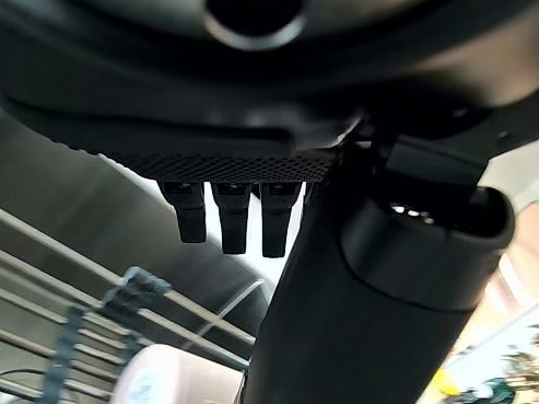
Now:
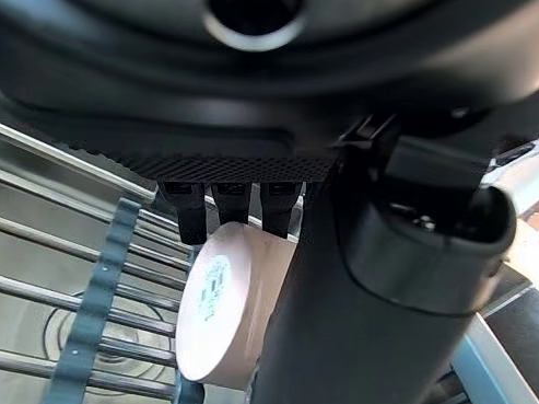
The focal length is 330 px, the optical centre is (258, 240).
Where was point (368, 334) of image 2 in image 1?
on the gripper
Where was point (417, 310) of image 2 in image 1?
on the gripper
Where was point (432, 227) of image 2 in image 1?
on the gripper
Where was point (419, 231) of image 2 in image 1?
on the gripper
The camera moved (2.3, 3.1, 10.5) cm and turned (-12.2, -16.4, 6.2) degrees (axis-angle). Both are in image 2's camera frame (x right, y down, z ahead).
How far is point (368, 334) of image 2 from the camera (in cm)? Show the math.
Same point in image 1: it moves with the camera, so can't triangulate
Estimated depth ≈ 6.1 cm
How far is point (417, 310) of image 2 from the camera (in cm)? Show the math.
Same point in image 1: it moves with the camera, so can't triangulate
Estimated depth ≈ 5.7 cm
